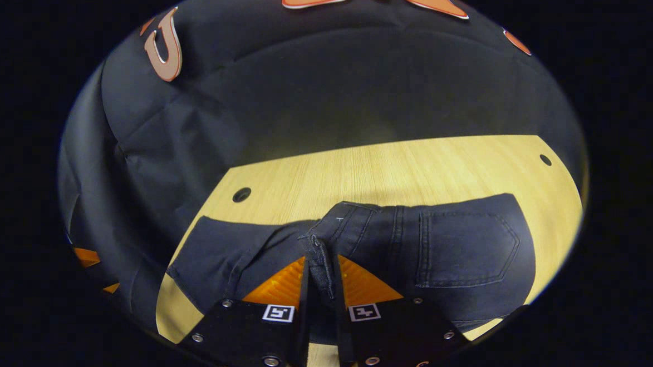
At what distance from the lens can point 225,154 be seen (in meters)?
0.424

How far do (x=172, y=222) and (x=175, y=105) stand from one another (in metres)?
0.678

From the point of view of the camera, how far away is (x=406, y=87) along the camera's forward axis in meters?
0.255

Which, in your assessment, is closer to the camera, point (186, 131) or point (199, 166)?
point (186, 131)

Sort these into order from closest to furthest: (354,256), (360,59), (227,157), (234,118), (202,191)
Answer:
(354,256), (360,59), (234,118), (227,157), (202,191)

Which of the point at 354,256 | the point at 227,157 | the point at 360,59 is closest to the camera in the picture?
the point at 354,256

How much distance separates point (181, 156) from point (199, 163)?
80mm

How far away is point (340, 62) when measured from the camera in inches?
8.73

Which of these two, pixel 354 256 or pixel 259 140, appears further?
pixel 259 140

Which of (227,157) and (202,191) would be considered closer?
(227,157)

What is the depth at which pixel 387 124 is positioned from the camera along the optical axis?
0.332 m

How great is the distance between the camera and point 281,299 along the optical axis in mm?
75

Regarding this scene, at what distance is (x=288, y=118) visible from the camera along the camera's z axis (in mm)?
328

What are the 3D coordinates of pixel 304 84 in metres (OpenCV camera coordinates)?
(-0.036, -0.192, 0.259)

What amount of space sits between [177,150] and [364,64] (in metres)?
0.597

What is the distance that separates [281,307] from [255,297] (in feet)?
0.061

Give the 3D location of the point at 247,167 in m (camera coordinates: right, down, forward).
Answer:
(-0.223, -0.051, 0.470)

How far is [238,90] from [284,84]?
0.305ft

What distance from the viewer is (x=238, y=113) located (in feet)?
1.024

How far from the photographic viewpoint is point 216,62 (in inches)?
7.81

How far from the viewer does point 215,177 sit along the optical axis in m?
0.519

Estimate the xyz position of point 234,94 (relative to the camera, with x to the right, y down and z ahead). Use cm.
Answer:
(-17.5, -19.6, 27.0)
